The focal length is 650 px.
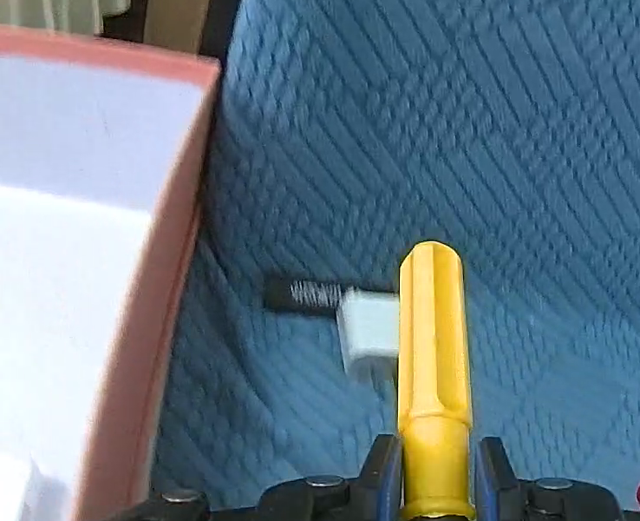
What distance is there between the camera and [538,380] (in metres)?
0.383

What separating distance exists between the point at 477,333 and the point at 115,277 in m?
0.220

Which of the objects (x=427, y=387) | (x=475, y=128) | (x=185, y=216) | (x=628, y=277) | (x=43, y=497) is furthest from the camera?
(x=628, y=277)

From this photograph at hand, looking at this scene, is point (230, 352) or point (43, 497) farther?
point (230, 352)

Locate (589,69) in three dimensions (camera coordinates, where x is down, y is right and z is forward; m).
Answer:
(-0.112, 0.148, 0.347)

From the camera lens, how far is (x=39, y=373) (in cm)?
31.2

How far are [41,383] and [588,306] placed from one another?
1.160 ft

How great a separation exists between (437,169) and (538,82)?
7.7 cm

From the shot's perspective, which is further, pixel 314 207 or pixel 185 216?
pixel 314 207

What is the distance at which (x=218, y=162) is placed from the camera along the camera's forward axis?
361 mm

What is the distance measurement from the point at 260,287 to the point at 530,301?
7.06 inches

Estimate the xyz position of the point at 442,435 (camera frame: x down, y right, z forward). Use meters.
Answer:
(0.040, 0.027, 0.147)

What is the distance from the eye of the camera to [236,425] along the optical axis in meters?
0.317

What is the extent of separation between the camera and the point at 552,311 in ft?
1.408

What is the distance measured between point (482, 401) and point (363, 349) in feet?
0.247

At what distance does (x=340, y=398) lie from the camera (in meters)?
0.344

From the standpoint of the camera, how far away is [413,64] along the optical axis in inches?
13.46

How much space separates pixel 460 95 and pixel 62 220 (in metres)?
0.248

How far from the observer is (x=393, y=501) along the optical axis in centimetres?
11.1

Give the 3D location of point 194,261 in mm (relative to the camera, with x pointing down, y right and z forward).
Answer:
(0, -72, 379)

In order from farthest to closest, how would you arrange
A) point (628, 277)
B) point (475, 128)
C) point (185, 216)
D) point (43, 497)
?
point (628, 277), point (475, 128), point (185, 216), point (43, 497)

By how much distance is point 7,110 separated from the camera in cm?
35.8

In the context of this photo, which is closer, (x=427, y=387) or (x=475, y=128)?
(x=427, y=387)
